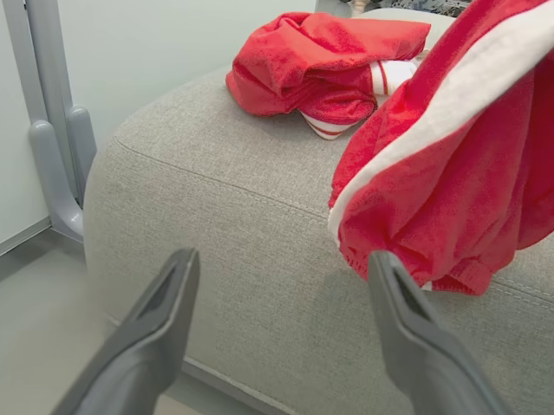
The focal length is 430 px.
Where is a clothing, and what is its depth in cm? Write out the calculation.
Location: (318, 61)
Endpoints: (319, 135), (331, 16)
Apparent size = sqrt((331 - 319)**2 + (135 - 16)**2) = 120 px
Physical size ~ 9.8 cm
Depth = focal length * physical size / apparent size = 430 * 9.8 / 120 = 35.1 cm
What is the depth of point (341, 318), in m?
0.33
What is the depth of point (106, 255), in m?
0.42
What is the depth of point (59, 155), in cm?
62.5
